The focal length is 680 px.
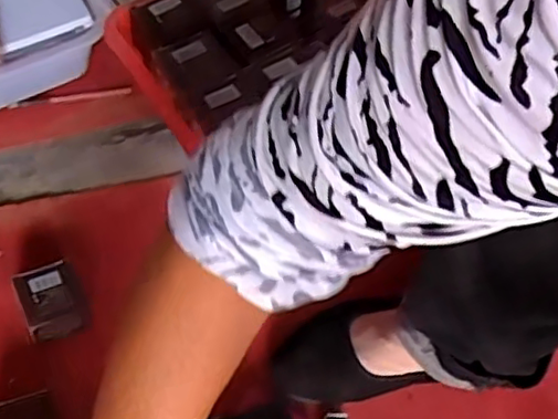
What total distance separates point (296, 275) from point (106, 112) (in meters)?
0.480

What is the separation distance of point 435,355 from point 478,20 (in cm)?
38.5

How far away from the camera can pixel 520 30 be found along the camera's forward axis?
7.88 inches

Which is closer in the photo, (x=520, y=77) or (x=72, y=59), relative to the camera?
(x=520, y=77)

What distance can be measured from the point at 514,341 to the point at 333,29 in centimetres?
34.0

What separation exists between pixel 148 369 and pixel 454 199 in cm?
15.2

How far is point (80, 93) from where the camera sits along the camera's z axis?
0.725m

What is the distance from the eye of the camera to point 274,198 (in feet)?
0.912

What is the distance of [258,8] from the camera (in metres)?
0.615

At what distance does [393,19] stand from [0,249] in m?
0.482

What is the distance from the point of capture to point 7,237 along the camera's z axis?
61.3 cm

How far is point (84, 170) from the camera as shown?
66.7cm

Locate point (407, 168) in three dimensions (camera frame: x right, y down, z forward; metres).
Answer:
(0.041, -0.012, 0.241)

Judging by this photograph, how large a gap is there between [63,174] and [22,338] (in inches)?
7.03

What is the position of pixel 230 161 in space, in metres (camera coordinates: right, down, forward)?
(-0.022, -0.019, 0.294)

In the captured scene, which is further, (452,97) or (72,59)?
(72,59)

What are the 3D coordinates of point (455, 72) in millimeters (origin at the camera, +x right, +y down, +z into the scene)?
(50, -38, 217)

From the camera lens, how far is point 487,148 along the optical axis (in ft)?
0.725

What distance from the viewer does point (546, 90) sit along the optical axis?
8.01 inches

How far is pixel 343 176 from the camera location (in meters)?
0.254
